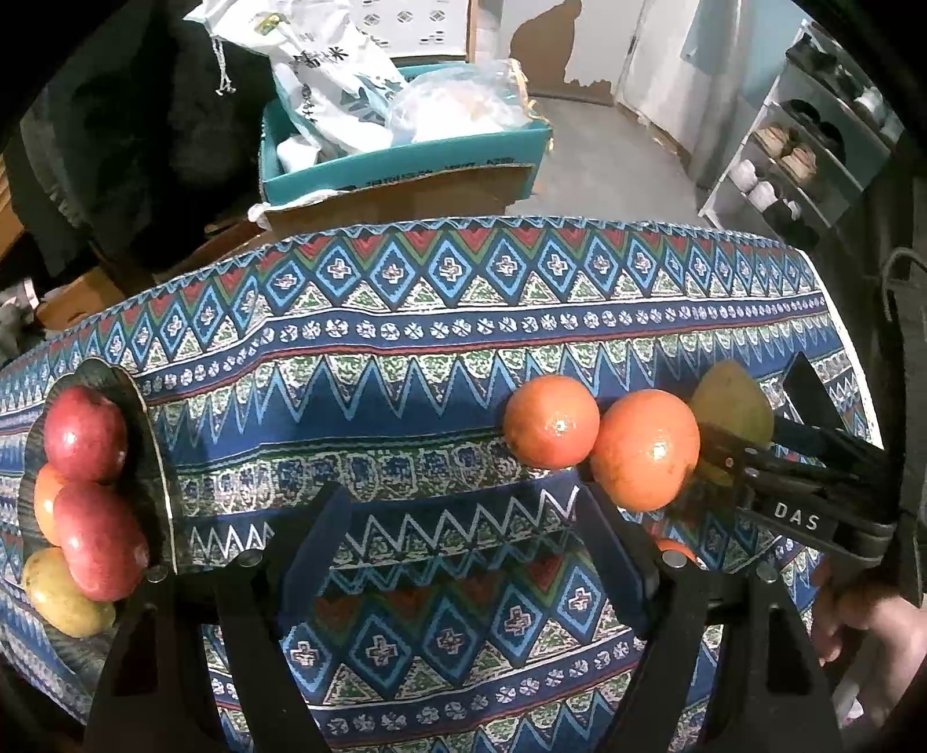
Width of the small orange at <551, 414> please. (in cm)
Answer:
4.4 centimeters
